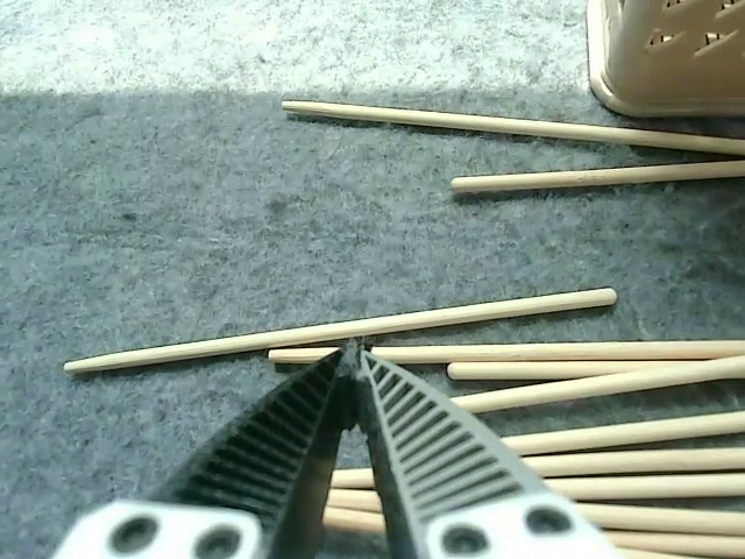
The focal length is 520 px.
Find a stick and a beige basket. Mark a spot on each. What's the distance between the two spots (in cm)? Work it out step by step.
Stick: pixel (598, 297), depth ~ 17.2 cm
Beige basket: pixel (666, 57), depth ~ 17.9 cm
Difference across the image ~ 8.5 cm
Depth difference = 17.9 - 17.2 = 0.7 cm
Straight-line distance = sqrt(difference across the image**2 + depth difference**2) = sqrt(8.5**2 + 0.7**2) = 8.5 cm
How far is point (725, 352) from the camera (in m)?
0.159
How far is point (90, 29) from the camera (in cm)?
26.7
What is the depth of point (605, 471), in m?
0.152
